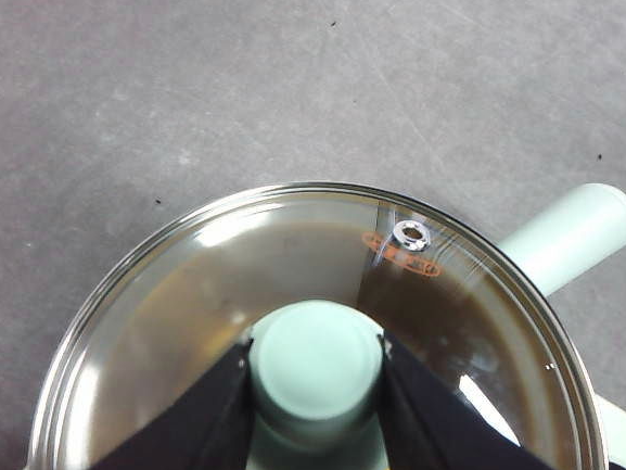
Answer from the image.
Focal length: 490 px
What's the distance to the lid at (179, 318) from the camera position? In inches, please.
About 6.4 inches.

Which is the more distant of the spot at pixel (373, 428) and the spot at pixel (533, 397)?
The spot at pixel (533, 397).

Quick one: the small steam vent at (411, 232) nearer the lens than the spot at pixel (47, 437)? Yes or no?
No.

